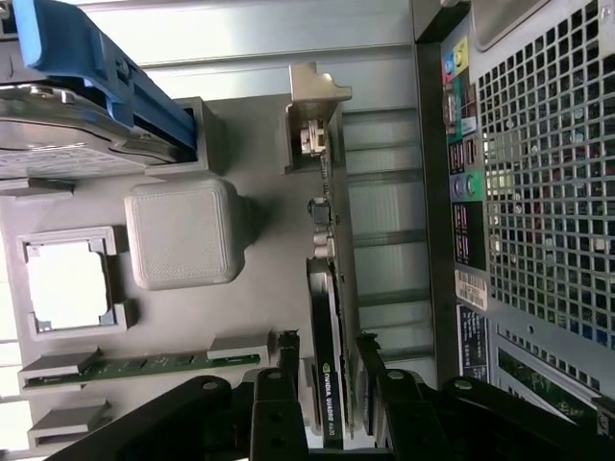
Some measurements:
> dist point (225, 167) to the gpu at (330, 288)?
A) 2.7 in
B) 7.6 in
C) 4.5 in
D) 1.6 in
C
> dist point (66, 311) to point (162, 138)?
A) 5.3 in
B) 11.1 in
A
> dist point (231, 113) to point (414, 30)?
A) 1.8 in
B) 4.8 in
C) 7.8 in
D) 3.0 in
B
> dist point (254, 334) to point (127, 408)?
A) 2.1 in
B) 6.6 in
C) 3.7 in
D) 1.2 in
C
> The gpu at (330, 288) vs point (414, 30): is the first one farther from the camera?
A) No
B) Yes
A
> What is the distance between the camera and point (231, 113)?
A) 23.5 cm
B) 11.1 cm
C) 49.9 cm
A
